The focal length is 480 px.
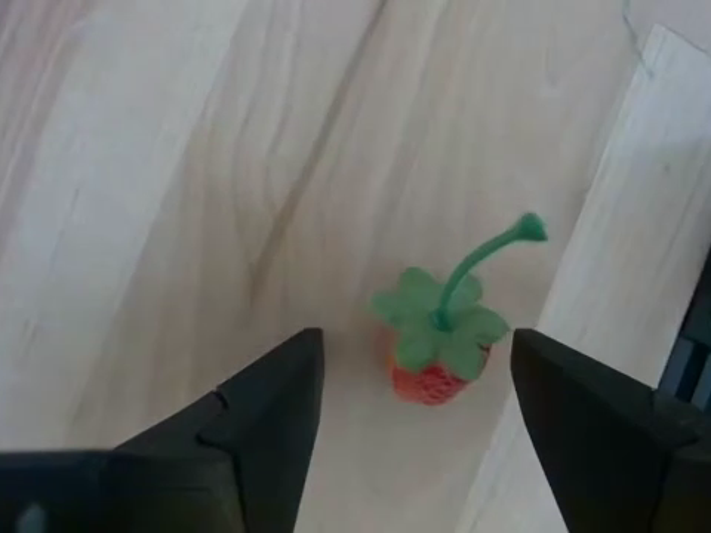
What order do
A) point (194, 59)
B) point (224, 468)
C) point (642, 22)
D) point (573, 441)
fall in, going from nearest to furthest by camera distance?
1. point (224, 468)
2. point (573, 441)
3. point (194, 59)
4. point (642, 22)

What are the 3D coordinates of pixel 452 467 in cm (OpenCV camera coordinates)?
(2.4, 5.0, 11.9)

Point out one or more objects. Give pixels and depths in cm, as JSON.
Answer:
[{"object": "small red strawberry", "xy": [431, 379], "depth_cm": 10.1}, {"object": "long stem", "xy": [479, 252], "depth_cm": 11.5}]

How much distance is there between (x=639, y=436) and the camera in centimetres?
6.2

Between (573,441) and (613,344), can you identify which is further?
(613,344)

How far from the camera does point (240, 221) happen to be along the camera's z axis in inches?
4.15

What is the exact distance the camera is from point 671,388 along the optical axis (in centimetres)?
13.0

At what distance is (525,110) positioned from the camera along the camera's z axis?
0.117 metres

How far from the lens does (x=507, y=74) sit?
11.6 cm

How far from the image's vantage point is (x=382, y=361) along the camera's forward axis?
114 millimetres

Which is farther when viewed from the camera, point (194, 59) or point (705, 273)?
point (705, 273)

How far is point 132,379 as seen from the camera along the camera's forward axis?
0.338 ft

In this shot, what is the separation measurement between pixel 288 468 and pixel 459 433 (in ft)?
0.180

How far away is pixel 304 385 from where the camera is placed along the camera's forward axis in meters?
0.086

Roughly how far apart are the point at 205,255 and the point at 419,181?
0.168ft

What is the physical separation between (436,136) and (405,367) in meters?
0.054

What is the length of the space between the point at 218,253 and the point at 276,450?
4.8 cm

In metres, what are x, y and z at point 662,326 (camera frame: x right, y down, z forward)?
(0.086, 0.017, 0.129)
